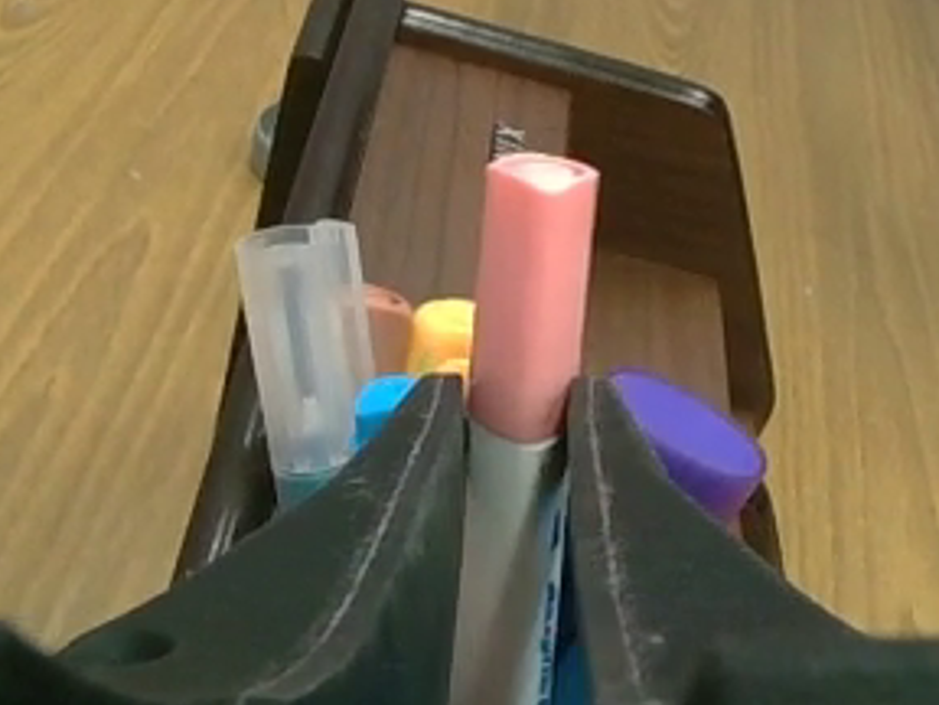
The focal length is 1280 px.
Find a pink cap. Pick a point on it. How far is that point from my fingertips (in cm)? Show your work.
Where the fingertips would meet: pixel (517, 405), depth ≈ 14.9 cm
Pink cap: pixel (539, 197), depth ≈ 13.6 cm
Ahead = object depth − fingertip depth = 13.6 − 14.9 = -1.3 cm
Right of the fingertips ≈ 0.3 cm
Down from the fingertips ≈ -2.4 cm
Total distance = √(ahead² + right² + down²) = √((-1.3)² + 0.3² + (-2.4)²) = 2.7 cm
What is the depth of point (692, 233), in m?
0.295
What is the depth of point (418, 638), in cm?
10.6
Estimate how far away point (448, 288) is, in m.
0.216
